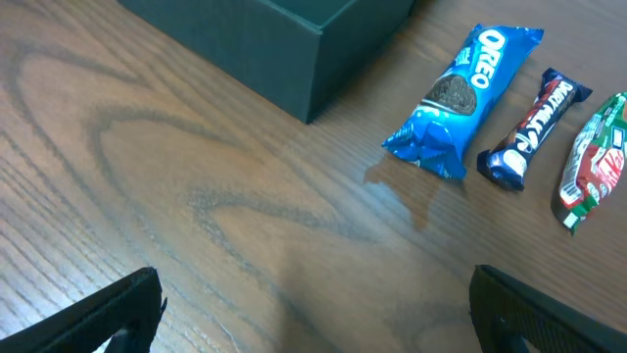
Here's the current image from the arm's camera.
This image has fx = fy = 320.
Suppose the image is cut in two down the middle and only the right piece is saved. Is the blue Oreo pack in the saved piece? Yes
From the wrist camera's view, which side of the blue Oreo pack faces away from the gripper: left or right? Right
